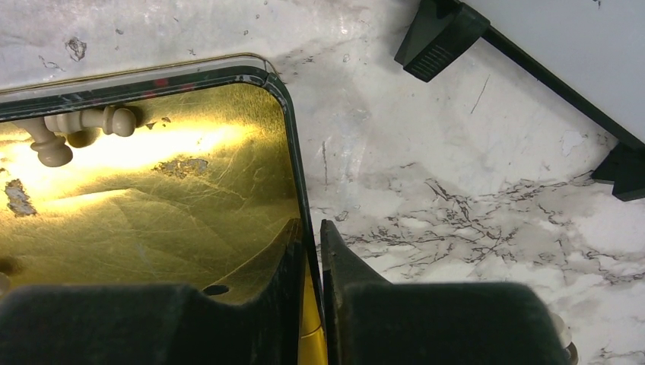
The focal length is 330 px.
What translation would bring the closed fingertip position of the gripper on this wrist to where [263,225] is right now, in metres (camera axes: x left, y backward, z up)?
(0.026, -0.021, -0.002)

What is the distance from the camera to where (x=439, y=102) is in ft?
0.527

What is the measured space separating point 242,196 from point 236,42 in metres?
0.069

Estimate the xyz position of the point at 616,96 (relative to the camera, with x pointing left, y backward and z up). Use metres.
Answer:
(-0.122, -0.136, 0.036)

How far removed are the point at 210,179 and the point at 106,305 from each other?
12.6 cm

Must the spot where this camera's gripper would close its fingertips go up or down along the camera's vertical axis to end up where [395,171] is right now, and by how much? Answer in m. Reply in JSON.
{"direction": "up", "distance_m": 0.026}

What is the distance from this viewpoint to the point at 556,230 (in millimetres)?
214

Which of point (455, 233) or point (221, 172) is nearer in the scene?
point (221, 172)

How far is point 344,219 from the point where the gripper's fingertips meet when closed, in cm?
3.6

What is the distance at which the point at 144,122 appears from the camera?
139mm

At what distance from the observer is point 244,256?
0.177m

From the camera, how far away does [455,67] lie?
6.08 inches

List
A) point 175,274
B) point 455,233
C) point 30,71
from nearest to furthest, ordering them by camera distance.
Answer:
point 30,71
point 175,274
point 455,233

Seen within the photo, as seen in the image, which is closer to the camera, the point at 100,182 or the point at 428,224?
the point at 100,182

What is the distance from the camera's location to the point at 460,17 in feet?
0.358

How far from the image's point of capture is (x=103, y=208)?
15.2cm

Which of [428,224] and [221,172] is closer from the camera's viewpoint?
[221,172]

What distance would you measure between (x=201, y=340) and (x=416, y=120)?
0.478 feet

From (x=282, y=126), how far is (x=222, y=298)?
97 millimetres

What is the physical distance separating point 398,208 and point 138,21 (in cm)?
14.8

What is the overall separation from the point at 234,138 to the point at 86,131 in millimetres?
60

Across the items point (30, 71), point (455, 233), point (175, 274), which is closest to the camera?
point (30, 71)

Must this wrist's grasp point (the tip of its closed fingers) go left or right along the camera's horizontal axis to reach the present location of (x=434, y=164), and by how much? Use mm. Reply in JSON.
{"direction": "right", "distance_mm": 64}

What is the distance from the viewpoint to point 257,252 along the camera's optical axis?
0.581ft

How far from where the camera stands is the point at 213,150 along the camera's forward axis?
0.490ft

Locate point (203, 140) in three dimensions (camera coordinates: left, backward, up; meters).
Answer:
(0.054, -0.146, 0.020)

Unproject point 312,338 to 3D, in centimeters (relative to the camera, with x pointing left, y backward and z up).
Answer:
(0.7, -20.0, -9.4)
